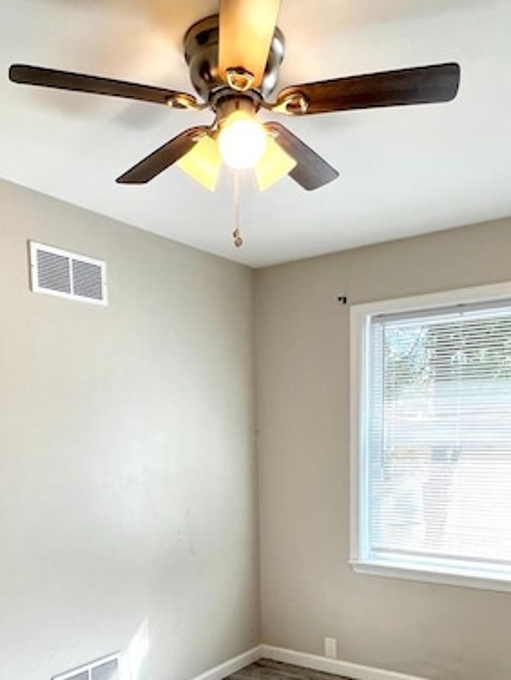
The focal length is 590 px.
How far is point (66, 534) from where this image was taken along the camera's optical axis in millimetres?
2537

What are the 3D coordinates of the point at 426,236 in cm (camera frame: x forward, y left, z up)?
(338, -90, 46)

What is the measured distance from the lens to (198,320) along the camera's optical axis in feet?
11.4

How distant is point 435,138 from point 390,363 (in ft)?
4.34

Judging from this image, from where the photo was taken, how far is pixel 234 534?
3489mm

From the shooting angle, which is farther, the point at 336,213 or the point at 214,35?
the point at 336,213

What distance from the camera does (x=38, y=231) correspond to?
8.94 feet

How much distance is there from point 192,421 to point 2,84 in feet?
5.94

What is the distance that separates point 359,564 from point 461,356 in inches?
50.4

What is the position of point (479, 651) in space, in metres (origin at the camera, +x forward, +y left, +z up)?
(2.79, -1.20, -1.66)

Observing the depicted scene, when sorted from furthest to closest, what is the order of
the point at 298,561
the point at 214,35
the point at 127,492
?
the point at 298,561 → the point at 127,492 → the point at 214,35

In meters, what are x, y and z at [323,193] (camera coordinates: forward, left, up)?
(2.80, -0.29, 0.56)

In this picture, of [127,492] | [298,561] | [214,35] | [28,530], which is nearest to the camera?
[214,35]

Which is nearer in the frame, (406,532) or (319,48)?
(319,48)

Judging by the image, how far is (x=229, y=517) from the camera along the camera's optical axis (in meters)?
3.47

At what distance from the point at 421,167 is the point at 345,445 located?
4.94ft

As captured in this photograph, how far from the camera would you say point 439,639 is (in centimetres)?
292

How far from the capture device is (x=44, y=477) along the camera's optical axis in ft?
8.22

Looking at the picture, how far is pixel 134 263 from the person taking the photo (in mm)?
3145

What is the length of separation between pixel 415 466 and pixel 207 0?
234 centimetres

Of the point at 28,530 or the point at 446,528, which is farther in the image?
the point at 446,528

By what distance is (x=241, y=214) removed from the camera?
3026mm

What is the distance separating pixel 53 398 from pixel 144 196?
0.95 metres
